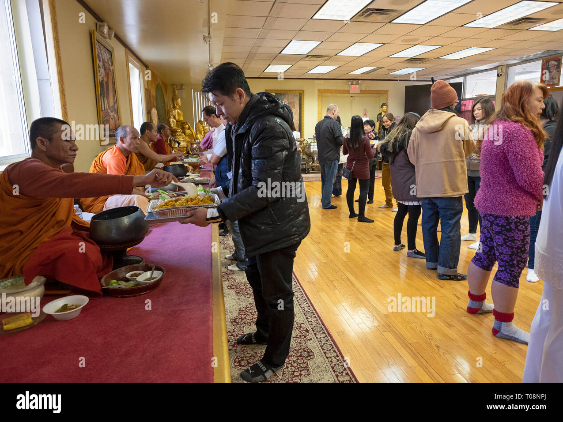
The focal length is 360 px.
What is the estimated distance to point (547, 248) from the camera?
1.24 m

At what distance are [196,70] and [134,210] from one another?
767 centimetres

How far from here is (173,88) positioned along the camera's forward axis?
11.3m

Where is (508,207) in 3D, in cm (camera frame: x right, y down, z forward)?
(128, -2, 204)

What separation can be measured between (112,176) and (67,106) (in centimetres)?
201

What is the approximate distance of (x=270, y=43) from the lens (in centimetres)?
719

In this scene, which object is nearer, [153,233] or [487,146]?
[487,146]

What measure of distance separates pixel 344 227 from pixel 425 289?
201 centimetres

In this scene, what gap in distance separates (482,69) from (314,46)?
5846mm

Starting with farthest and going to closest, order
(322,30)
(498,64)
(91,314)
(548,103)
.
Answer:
1. (498,64)
2. (322,30)
3. (548,103)
4. (91,314)

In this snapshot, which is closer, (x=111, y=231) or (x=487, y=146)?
(x=111, y=231)

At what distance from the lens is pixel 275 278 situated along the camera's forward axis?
170cm

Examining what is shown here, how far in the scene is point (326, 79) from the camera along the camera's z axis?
1245cm

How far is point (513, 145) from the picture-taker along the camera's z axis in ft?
6.49

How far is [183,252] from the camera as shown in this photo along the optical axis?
2.30 meters

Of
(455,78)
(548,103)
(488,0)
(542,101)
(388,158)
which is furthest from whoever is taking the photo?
(455,78)

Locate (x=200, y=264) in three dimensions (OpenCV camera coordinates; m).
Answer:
(-0.47, 0.31, 2.10)

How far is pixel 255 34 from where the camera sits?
6.54 meters

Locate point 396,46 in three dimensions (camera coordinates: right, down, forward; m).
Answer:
(2.39, -3.44, 7.51)

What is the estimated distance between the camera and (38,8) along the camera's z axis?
2864 mm

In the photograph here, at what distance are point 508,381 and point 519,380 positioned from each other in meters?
0.06

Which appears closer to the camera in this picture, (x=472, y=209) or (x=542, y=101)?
(x=542, y=101)

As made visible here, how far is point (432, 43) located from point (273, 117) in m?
7.15
